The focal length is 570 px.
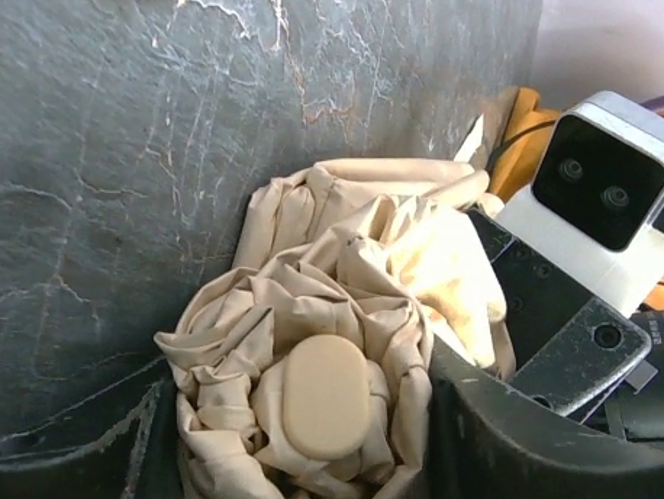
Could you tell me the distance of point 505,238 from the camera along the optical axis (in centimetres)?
19.9

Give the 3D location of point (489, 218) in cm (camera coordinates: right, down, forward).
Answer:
(5.7, -1.1, 20.9)

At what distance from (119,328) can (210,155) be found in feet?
0.138

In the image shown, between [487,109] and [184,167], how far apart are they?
42.1cm

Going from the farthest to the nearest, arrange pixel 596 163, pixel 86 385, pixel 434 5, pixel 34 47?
pixel 434 5 > pixel 596 163 > pixel 86 385 > pixel 34 47

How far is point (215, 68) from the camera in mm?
119

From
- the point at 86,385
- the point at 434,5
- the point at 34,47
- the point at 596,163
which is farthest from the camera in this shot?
the point at 434,5

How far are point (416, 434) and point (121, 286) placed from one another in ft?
0.207

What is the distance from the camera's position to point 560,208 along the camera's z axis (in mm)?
208

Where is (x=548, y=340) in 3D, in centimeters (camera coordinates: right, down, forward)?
(6.8, 2.9, 18.1)

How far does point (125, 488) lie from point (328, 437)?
0.115 ft

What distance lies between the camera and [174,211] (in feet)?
0.393

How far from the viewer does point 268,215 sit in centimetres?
14.6

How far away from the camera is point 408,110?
0.263 m

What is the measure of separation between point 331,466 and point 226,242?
67 mm

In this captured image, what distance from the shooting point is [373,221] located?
0.133 meters

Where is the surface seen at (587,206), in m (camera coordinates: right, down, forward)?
(0.089, -0.015, 0.200)

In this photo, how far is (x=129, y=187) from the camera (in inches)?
4.13

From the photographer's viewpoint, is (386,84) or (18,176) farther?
(386,84)

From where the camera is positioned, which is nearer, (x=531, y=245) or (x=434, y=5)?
(x=531, y=245)

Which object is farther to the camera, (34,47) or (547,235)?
(547,235)

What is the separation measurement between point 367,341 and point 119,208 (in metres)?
0.053

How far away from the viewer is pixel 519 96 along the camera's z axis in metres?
0.676
